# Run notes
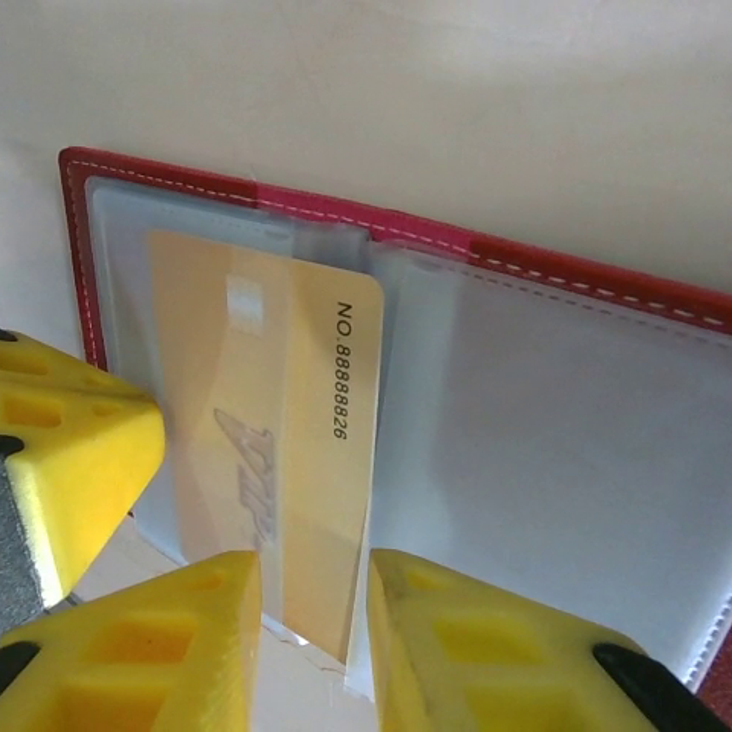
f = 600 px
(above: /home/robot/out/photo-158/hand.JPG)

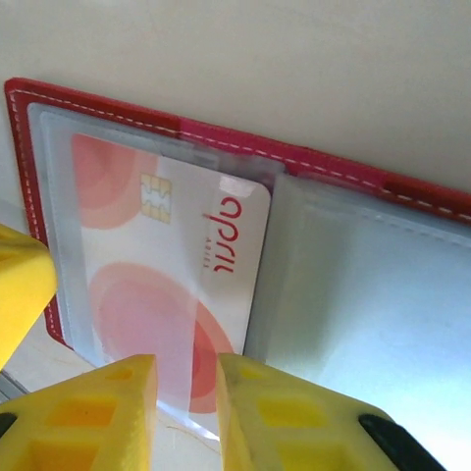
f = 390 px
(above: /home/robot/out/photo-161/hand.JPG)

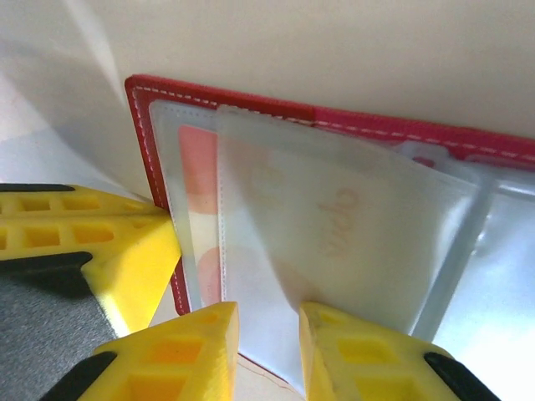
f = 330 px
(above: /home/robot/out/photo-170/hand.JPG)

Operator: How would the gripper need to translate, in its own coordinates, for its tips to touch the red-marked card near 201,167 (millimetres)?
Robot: left 19, then up 40, then forward 16
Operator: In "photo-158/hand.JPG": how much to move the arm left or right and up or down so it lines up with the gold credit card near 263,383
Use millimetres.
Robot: left 10, then up 19
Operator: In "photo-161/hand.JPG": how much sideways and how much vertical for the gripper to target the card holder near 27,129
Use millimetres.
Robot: left 46, then up 50
